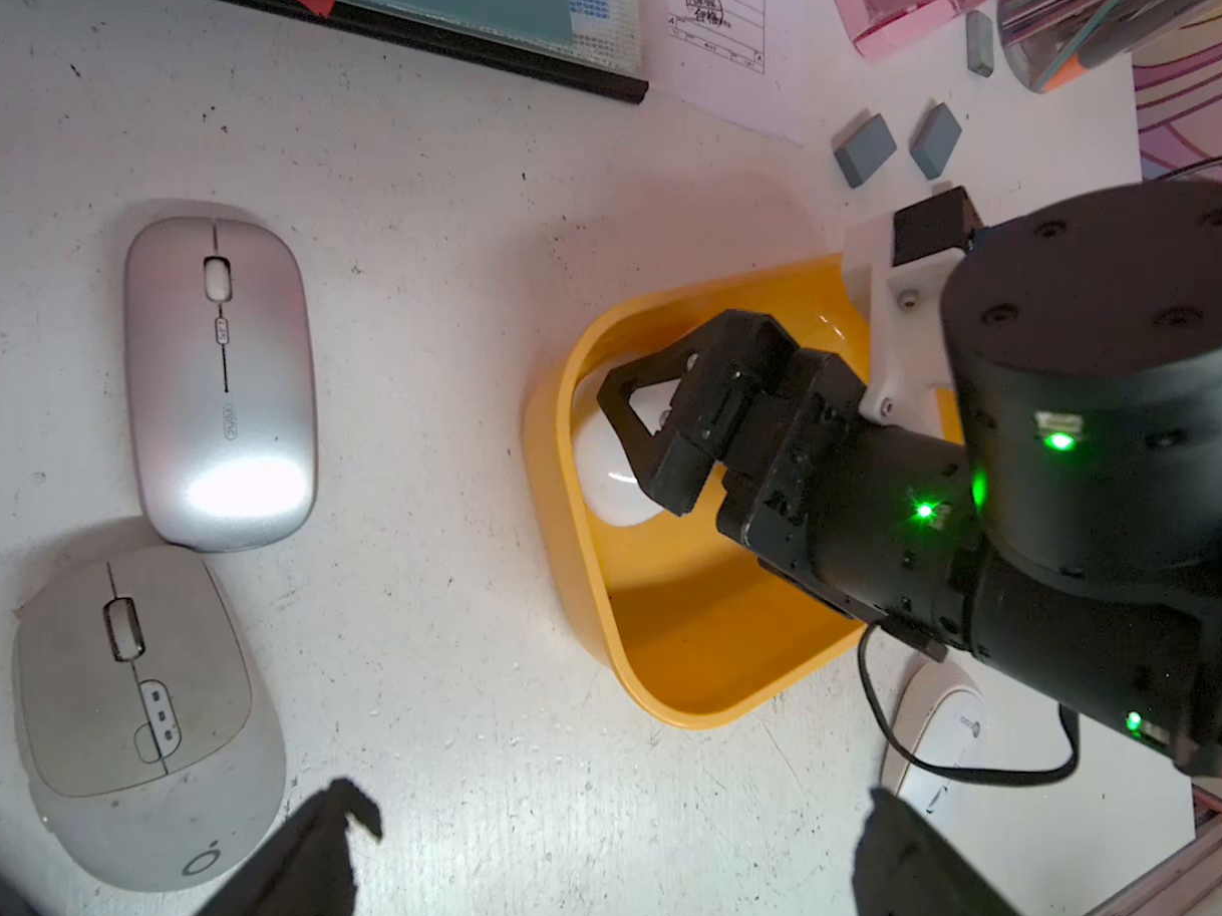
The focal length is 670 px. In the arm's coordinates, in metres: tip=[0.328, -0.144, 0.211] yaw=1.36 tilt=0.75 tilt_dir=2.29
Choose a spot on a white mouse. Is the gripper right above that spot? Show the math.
White mouse: at (148, 720)
Where the gripper would land: (357, 640)
Offset right in the image ≈ -0.066 m
Offset up in the image ≈ -0.014 m
Image right, in the arm's axes = (cos(yaw), sin(yaw)) = (cos(1.36), sin(1.36)) = (0.209, 0.978)
Image up, in the arm's axes = (-sin(yaw), cos(yaw)) = (-0.978, 0.209)
Move = offset right * image right + offset up * image up = -0.066 * (0.209, 0.978) + (-0.014) * (-0.978, 0.209) = (0.000, -0.067) m
New position = tip + move = (0.328, -0.144) + (0.000, -0.067) = (0.328, -0.211) m
Length of the move = sqrt(0.000^2 + (-0.067)^2) = 0.067 m
Lined up (within 0.02 m)? 0.067 >= 0.02, so no
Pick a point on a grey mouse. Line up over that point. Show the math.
Grey mouse: at (215, 294)
Where the gripper would land: (357, 640)
Offset right in the image ≈ -0.055 m
Offset up in the image ≈ 0.116 m
Image right, in the arm's axes = (cos(yaw), sin(yaw)) = (cos(1.36), sin(1.36)) = (0.209, 0.978)
Image up, in the arm's axes = (-sin(yaw), cos(yaw)) = (-0.978, 0.209)
Move = offset right * image right + offset up * image up = -0.055 * (0.209, 0.978) + 0.116 * (-0.978, 0.209) = (-0.125, -0.030) m
New position = tip + move = (0.328, -0.144) + (-0.125, -0.030) = (0.203, -0.174) m
Length of the move = sqrt((-0.125)^2 + (-0.030)^2) = 0.129 m
Already lined up (within 0.02 m)? 0.129 >= 0.02, so no
